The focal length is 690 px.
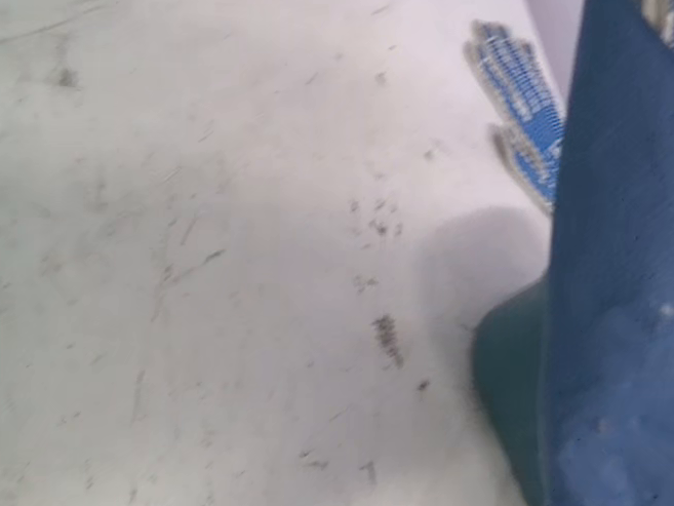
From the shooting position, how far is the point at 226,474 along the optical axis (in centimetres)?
27.7

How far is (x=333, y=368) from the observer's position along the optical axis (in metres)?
0.334

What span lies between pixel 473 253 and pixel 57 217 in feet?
0.870

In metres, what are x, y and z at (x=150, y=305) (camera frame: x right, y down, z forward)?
(-0.071, 0.019, 0.283)

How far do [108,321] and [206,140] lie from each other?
101 millimetres

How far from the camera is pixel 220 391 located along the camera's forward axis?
0.289 m

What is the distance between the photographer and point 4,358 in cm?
24.1

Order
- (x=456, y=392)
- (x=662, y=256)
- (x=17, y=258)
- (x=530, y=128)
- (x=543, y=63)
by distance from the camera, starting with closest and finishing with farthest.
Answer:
1. (x=662, y=256)
2. (x=17, y=258)
3. (x=456, y=392)
4. (x=530, y=128)
5. (x=543, y=63)

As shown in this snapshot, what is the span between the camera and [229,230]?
1.064 ft

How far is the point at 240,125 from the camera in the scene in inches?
13.94

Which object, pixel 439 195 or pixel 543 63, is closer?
pixel 439 195

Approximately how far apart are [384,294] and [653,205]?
258 millimetres

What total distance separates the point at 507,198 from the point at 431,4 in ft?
0.509

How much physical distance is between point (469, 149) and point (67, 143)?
0.295 meters

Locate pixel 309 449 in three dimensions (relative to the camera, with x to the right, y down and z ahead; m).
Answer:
(-0.010, 0.081, 0.307)

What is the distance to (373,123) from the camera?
1.418 ft

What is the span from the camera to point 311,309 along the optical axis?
1.115 feet

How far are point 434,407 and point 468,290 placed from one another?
0.090 m

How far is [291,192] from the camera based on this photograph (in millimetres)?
360

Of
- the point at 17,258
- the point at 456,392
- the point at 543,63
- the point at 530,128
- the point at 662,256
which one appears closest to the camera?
the point at 662,256

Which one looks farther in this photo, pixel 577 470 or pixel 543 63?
pixel 543 63

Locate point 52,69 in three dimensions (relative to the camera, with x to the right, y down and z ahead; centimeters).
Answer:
(-11.1, -6.8, 29.5)

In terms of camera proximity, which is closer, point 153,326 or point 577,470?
point 577,470
